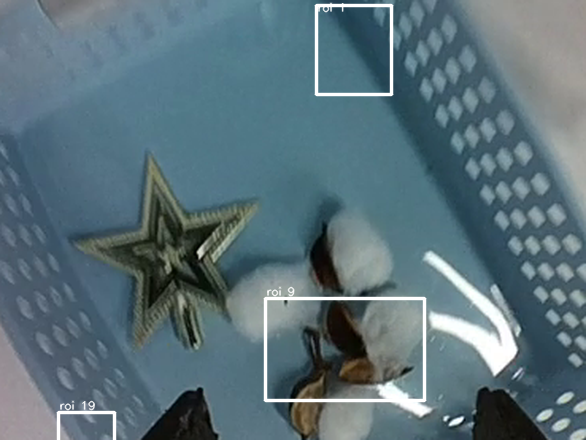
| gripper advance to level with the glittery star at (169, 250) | 134 mm. |
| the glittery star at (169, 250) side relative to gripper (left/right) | Left. |
